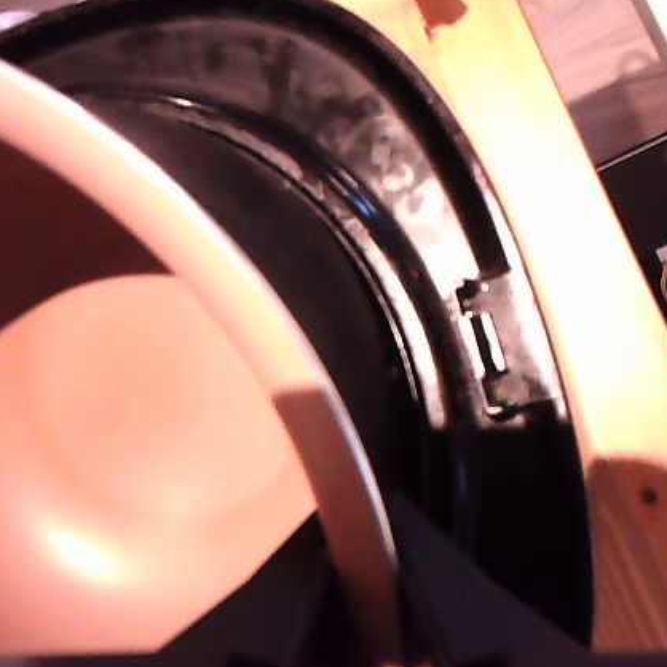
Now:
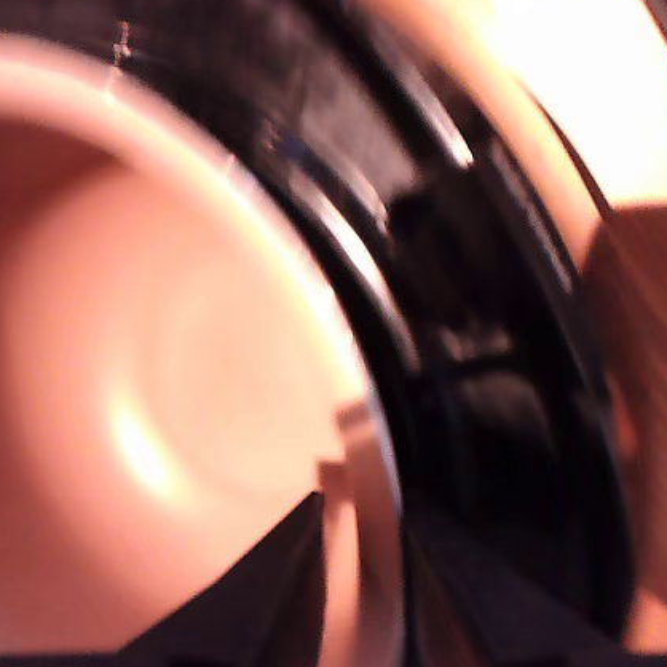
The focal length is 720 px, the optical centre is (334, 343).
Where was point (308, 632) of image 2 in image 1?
on the gripper
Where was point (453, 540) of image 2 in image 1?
on the gripper
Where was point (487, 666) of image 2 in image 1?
on the gripper
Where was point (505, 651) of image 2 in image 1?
on the gripper
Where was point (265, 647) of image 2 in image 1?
on the gripper
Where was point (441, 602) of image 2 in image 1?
on the gripper
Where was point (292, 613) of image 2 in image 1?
on the gripper
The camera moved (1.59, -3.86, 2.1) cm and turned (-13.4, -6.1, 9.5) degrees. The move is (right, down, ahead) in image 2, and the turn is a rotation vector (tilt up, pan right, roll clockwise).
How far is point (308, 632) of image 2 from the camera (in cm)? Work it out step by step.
Match in image 1: it moves with the camera, so can't triangulate
Estimated depth ≈ 11.0 cm
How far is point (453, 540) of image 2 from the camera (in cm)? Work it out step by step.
Match in image 1: it moves with the camera, so can't triangulate
Estimated depth ≈ 10.7 cm
